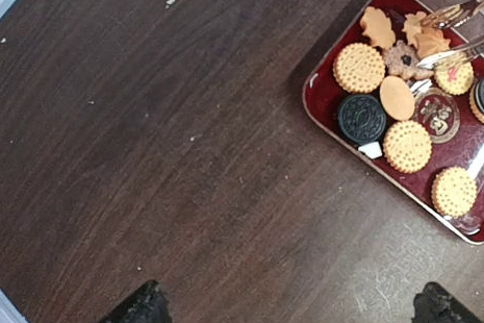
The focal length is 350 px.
Question: Compared with the jaws, is the dark red tray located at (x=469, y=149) on the left or the right?
Answer: right

Question: how far do I still have to push forward to be even with the dark red tray
Answer: around 8.7 inches

